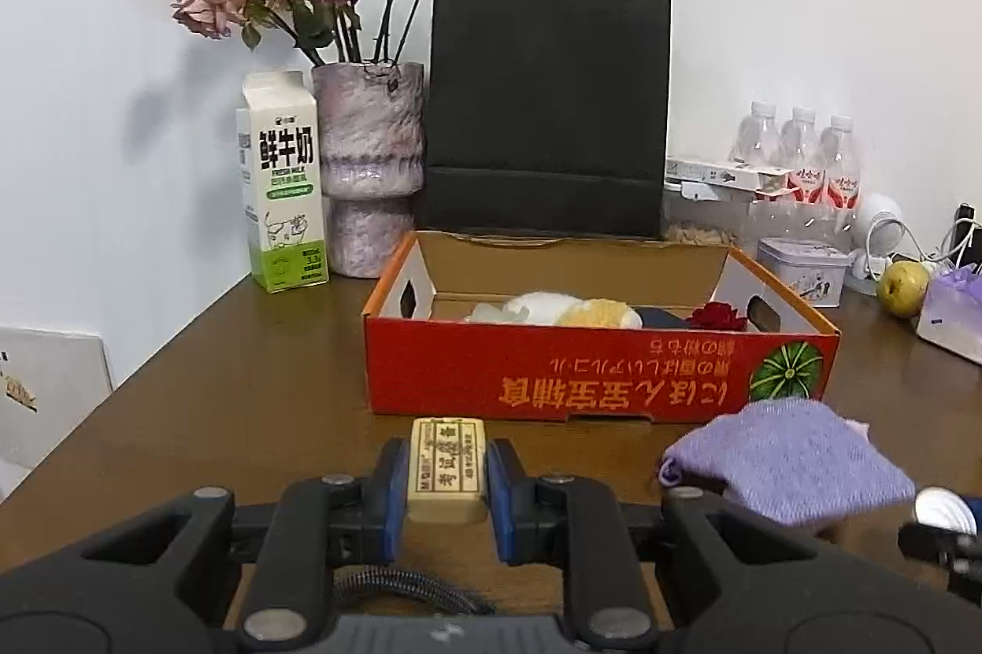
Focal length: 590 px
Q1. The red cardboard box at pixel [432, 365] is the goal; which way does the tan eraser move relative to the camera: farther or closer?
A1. farther

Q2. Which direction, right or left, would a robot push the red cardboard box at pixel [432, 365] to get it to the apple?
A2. right

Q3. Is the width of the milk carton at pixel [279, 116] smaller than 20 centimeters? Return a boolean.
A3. true

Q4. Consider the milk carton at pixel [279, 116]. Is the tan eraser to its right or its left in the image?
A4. right

